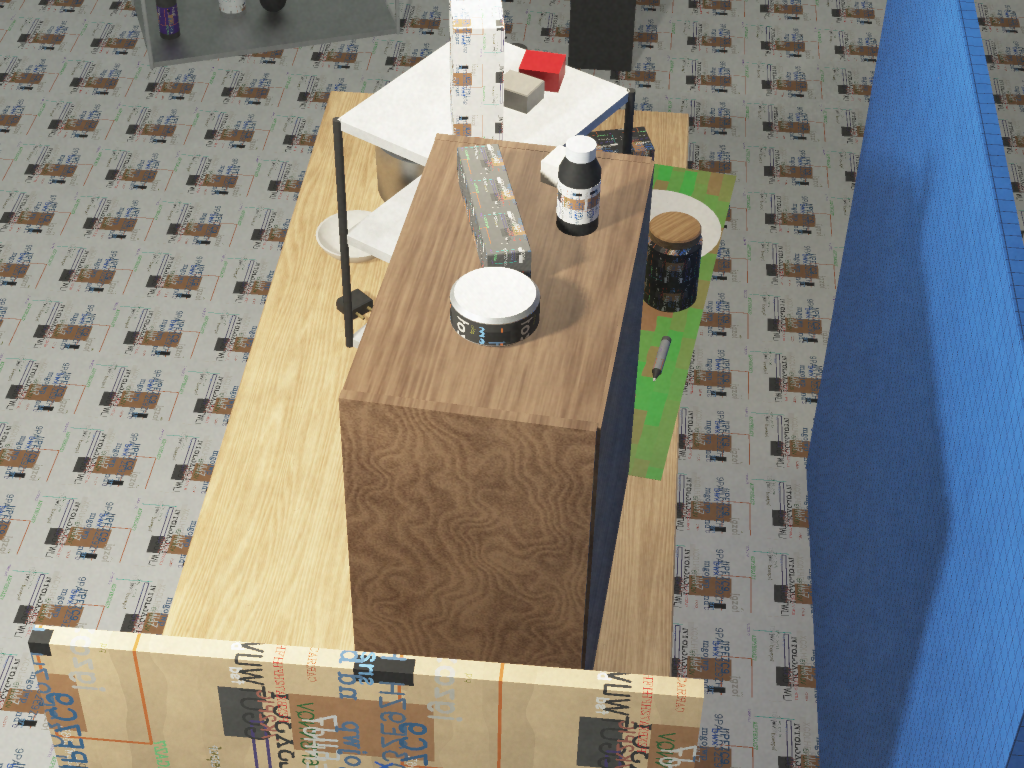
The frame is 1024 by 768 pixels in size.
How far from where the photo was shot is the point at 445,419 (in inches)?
63.54

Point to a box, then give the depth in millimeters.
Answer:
(492, 209), 1772 millimeters

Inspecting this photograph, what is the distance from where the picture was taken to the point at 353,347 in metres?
2.383

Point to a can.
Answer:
[494,306]

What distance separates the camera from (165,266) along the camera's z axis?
372.7cm

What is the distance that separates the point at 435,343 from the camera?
167.9cm

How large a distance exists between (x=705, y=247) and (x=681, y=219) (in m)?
0.141

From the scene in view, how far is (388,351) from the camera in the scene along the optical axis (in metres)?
1.670

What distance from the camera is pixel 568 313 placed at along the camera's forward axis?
1.716m

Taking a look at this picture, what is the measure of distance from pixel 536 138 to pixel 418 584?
2.032 feet

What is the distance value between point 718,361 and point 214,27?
5.489 ft

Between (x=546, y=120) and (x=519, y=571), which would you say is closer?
(x=519, y=571)

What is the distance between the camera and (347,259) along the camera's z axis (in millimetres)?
2286

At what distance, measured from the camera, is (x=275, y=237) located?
3.809m

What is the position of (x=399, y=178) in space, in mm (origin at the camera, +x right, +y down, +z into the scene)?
(-161, -294, 2569)

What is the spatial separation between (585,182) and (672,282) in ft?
2.165

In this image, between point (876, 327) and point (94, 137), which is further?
point (94, 137)

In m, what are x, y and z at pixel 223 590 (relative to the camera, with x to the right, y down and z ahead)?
(-0.331, 0.237, 2.057)

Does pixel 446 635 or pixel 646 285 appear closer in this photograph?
pixel 446 635
